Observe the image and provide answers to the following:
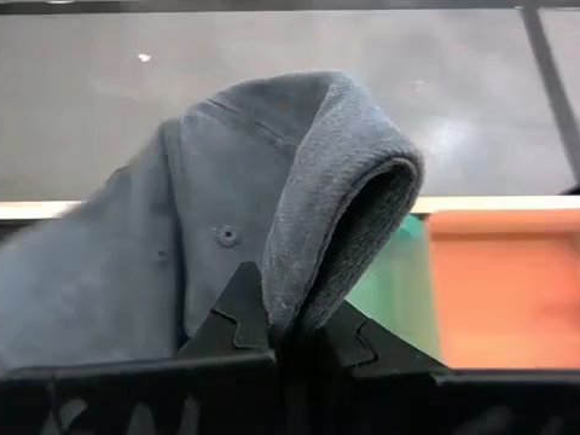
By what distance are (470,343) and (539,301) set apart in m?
0.088

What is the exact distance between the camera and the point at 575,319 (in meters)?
0.410

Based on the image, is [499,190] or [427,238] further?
[499,190]

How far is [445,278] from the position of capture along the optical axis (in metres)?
0.420

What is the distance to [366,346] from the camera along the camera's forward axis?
0.063m

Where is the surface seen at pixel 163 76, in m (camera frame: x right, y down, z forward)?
(-0.514, -0.571, 1.552)

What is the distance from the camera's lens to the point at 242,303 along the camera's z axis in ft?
0.243

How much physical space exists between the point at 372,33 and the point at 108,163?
1.211m

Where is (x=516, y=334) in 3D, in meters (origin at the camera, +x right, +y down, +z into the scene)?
(0.223, 0.115, 0.402)

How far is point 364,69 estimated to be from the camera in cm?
161.7

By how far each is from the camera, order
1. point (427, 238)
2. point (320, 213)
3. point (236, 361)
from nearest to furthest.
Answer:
point (236, 361) → point (320, 213) → point (427, 238)

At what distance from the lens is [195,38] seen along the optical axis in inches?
64.64

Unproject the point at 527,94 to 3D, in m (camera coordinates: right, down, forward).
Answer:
(0.936, -0.486, 1.626)

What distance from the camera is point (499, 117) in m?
1.568

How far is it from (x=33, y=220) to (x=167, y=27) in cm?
154.0

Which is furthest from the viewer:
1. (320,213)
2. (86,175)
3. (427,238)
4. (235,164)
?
(86,175)

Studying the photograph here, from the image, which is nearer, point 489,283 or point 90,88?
point 489,283

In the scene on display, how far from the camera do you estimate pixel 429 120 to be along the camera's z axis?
1.534 metres

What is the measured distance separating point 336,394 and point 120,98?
1.664 metres

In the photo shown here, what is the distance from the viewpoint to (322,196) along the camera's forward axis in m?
0.074

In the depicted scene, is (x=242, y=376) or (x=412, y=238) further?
(x=412, y=238)

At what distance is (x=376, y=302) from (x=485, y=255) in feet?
0.462

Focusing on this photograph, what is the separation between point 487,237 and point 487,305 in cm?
6.9
